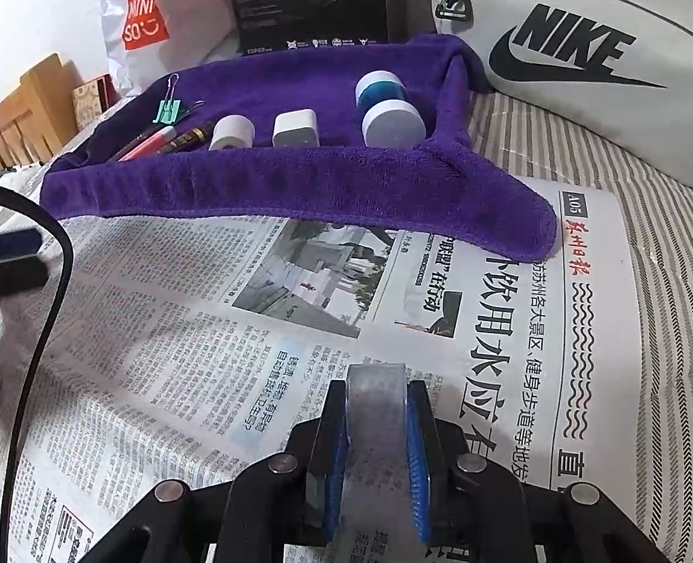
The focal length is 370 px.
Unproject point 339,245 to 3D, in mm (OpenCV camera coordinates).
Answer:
(-3, -17, 178)

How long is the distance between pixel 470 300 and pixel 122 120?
1.216 ft

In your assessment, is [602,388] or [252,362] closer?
[602,388]

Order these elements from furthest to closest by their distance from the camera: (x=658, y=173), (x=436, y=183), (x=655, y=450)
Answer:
1. (x=658, y=173)
2. (x=436, y=183)
3. (x=655, y=450)

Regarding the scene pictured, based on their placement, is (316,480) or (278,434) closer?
(316,480)

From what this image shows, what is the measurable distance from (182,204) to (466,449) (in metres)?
0.201

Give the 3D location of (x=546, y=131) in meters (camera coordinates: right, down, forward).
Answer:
(0.147, -0.115, 0.233)

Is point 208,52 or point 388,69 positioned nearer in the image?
point 388,69

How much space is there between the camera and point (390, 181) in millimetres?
163

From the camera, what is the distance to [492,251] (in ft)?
0.519

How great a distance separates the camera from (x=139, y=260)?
0.638 feet

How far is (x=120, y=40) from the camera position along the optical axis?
1.224ft

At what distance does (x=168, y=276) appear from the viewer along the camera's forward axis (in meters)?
0.182

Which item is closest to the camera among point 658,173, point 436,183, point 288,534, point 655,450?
point 288,534

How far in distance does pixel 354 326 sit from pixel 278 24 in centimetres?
43.2

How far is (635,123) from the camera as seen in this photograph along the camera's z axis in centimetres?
18.9

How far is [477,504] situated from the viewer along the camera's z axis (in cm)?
6.3

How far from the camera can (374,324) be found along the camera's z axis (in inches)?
5.73

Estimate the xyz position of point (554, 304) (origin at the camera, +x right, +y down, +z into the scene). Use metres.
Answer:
(0.085, 0.009, 0.135)

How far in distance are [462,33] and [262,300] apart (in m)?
0.280

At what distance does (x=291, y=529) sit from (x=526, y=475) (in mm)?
76

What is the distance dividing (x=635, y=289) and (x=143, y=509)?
0.623 ft

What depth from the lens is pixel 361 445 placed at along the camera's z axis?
0.358 ft
